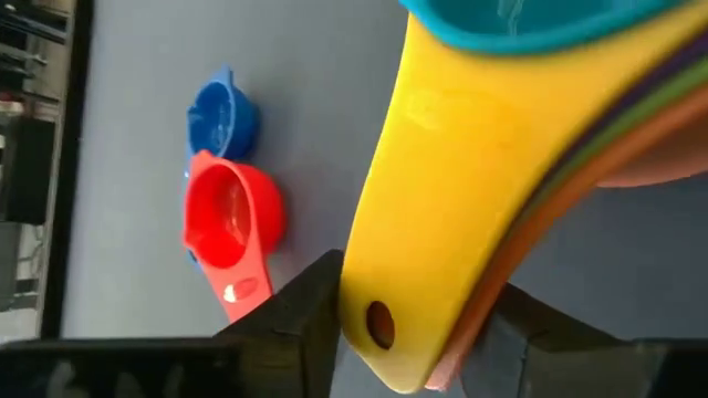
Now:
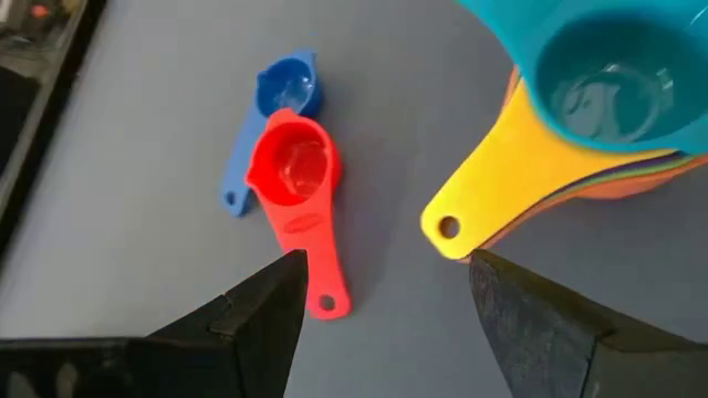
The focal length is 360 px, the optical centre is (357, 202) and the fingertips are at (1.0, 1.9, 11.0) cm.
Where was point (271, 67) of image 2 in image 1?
[199, 97]
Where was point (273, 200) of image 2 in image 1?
[213, 262]
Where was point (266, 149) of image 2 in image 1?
[198, 202]
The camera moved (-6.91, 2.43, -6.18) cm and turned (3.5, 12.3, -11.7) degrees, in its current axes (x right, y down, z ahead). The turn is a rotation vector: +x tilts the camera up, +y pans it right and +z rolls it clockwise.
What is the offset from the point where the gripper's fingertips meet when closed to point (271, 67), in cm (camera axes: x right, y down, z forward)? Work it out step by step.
In image 1: (199, 97)
Lens distortion: small
With the camera's turn undone = (199, 97) rotated by (-3.5, -12.3, 11.7) degrees = (127, 68)
Parallax in x = 127 - 271 = -144 px
Pixels from centre = 127 - 357 = -230 px
Depth = (focal length * move right - pixels from centre * move ahead) / parallax = (360 * (-6.91) - (-230) * (-6.18)) / (-144) = (-2487.6 - 1421.4) / (-144) = -3909 / (-144) = 27.1 cm
Right of the camera = (x - centre x) * depth / focal length = (271 - 357) * 27.1 / 360 = -6.5 cm
Down from the camera = (y - centre y) * depth / focal length = (67 - 202) * 27.1 / 360 = -10.2 cm
From the fingertips = (right, down, depth) - fingertips = (-6.5, -10.2, 27.1) - (1.0, 1.9, 11.0) = (-7.5, -12.1, 16.1) cm
Between the fingers? no
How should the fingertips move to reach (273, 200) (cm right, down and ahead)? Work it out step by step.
In image 1: (213, 262)
Lens distortion: small
With the camera's turn undone = (213, 262) rotated by (-3.5, -12.3, 11.7) degrees = (98, 250)
Parallax in x = 98 - 273 = -175 px
Pixels from centre = 98 - 357 = -259 px
Depth = (focal length * move right - pixels from centre * move ahead) / parallax = (360 * (-6.91) - (-259) * (-6.18)) / (-175) = (-2487.6 - 1600.62) / (-175) = -4088.22 / (-175) = 23.4 cm
Right of the camera = (x - centre x) * depth / focal length = (273 - 357) * 23.4 / 360 = -5.5 cm
Down from the camera = (y - centre y) * depth / focal length = (200 - 202) * 23.4 / 360 = -0.1 cm
From the fingertips = (right, down, depth) - fingertips = (-5.5, -0.1, 23.4) - (1.0, 1.9, 11.0) = (-6.5, -2.0, 12.4) cm
Between the fingers? no
